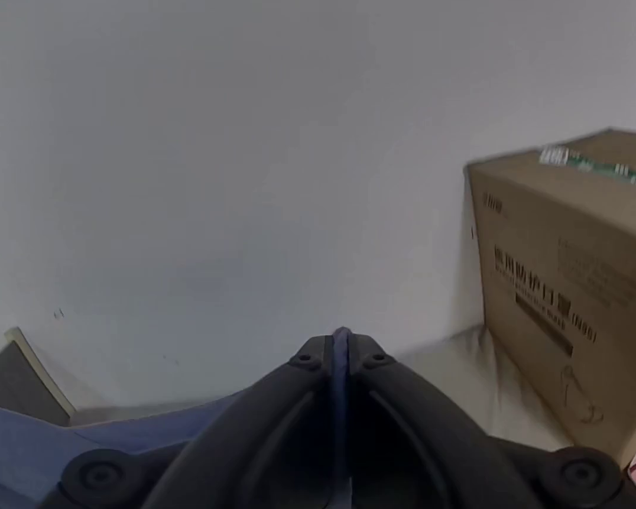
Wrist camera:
Checking: how far is the spot at pixel <87, 114> from the spot at pixel <604, 348>, in cm?
=> Approx. 115.1 cm
How far do you reckon the spot at pixel <241, 146> is from the spot at pixel <472, 64>, in cm?
=> Approx. 57.3 cm
Need the closer of the spot at pixel <491, 207> and the spot at pixel <604, 348> to the camera.
=> The spot at pixel <604, 348>
Estimate how far the spot at pixel <496, 130> lies from the spot at pixel <491, 207> in the physical scene. Report lengths in cm.
=> Approx. 20.2 cm
